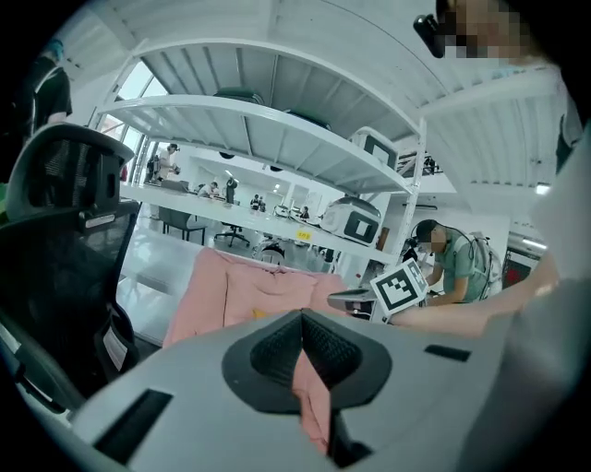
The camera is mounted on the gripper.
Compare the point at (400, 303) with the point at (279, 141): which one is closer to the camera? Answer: Going with the point at (400, 303).
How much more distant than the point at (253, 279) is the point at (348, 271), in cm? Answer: Close to 69.0 cm.
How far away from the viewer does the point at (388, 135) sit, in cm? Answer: Roughly 78.5 cm from the viewpoint.
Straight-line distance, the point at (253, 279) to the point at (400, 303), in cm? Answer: It's about 47.5 cm.
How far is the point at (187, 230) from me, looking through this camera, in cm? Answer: Depth: 112.6 cm.
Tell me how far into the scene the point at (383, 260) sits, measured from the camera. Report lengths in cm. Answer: It's roughly 70.0 cm from the lens.
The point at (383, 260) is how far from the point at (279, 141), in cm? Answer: Best guess: 86.2 cm.
